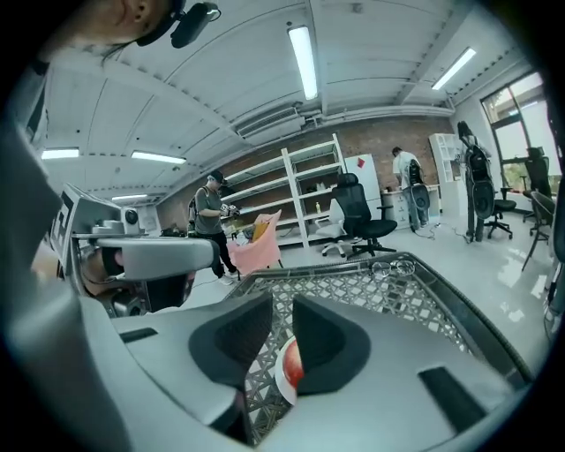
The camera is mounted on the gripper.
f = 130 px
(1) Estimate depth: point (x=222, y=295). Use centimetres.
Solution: 140.5 centimetres
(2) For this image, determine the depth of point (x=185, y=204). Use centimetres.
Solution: 353.9 centimetres
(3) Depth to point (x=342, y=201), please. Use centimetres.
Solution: 149.0 centimetres
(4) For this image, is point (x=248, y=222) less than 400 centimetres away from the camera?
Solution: yes
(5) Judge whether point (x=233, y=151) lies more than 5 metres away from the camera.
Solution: no
